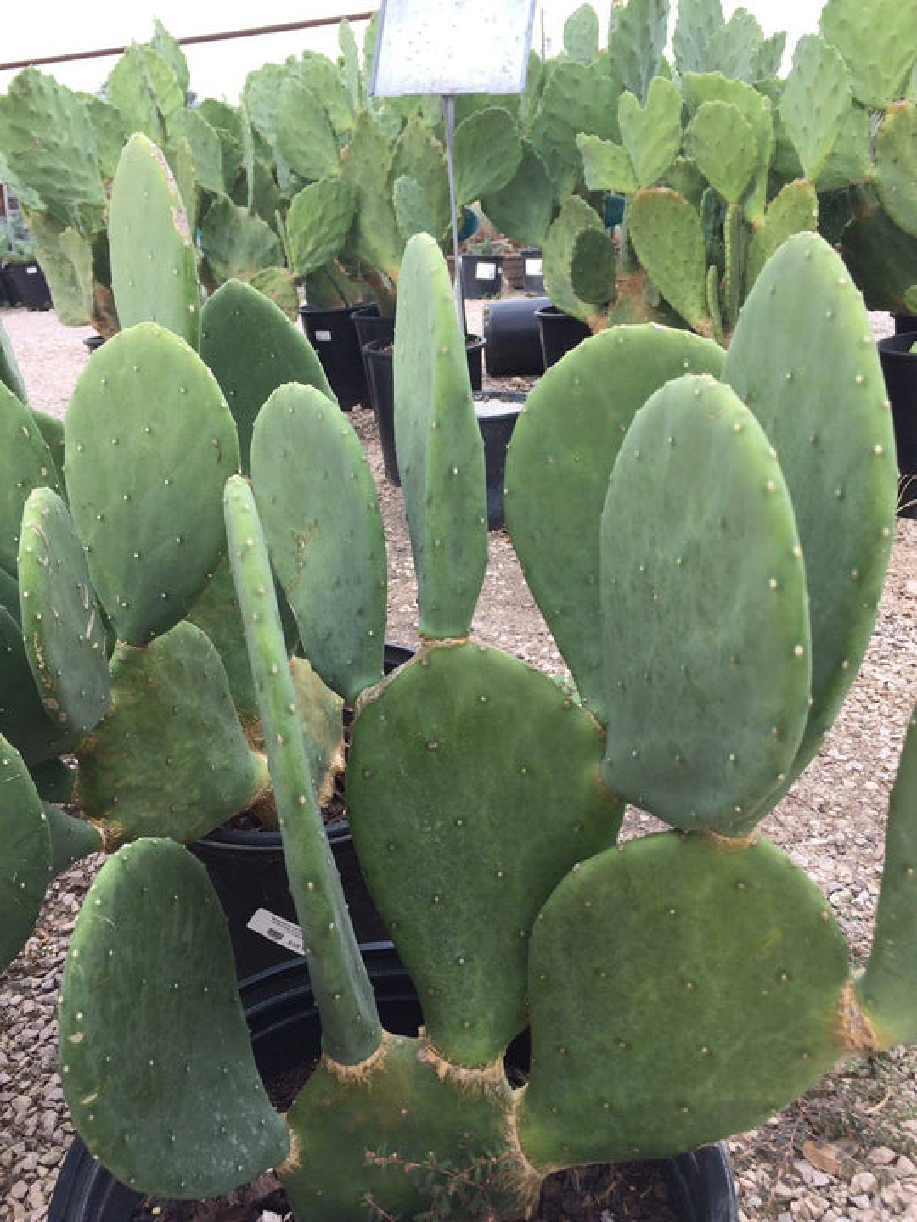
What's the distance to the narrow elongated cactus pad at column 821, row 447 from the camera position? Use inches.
32 inches.
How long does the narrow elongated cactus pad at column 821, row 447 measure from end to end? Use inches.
10 inches.
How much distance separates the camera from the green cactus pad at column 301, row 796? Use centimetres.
80 centimetres.
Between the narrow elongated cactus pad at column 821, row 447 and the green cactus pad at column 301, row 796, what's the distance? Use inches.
12 inches.
